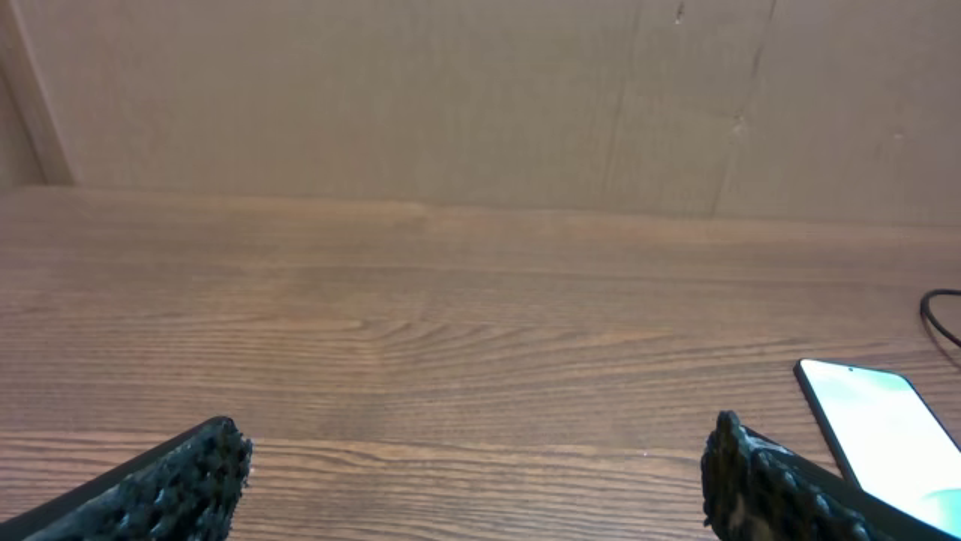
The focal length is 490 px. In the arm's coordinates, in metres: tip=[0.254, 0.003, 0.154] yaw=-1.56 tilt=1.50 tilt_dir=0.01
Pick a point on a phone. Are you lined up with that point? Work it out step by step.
Phone: pixel (892, 445)
Going straight down, the gripper lands: below the picture
Error right in the picture ≈ 0.271 m
Error up in the picture ≈ 0.143 m
Picture right, in the arm's axes = (cos(yaw), sin(yaw)) = (cos(-1.56), sin(-1.56)) = (0.011, -1.000)
Picture up, in the arm's axes = (-sin(yaw), cos(yaw)) = (1.000, 0.011)
Move = error right * picture right + error up * picture up = 0.271 * (0.011, -1.000) + 0.143 * (1.000, 0.011) = (0.146, -0.269) m
Target = tip + move = (0.254, 0.003) + (0.146, -0.269) = (0.400, -0.266) m
Length of the move = sqrt(0.146^2 + (-0.269)^2) = 0.306 m
Lined up (within 0.02 m)? 0.306 >= 0.02, so no
